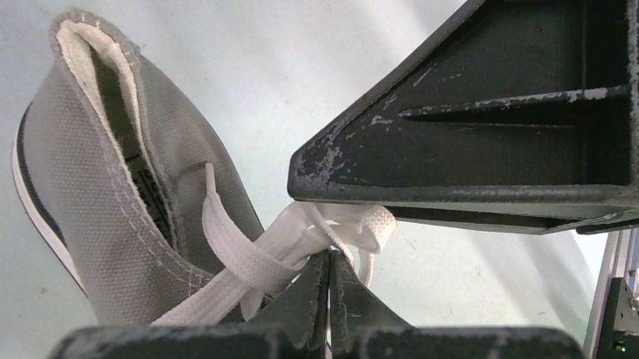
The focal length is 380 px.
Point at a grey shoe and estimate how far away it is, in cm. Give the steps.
Location: (117, 142)
Edges: (52, 69), (198, 288)
Size in pixels = √((198 - 52)² + (288 - 69)²) = 263 px
Physical size ≈ 6.4 cm
Distance from the camera = focal length × physical size / size in pixels = 380 × 6.4 / 263 = 9.2 cm
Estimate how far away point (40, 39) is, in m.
0.14
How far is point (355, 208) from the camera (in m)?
0.12
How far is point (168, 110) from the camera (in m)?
0.12
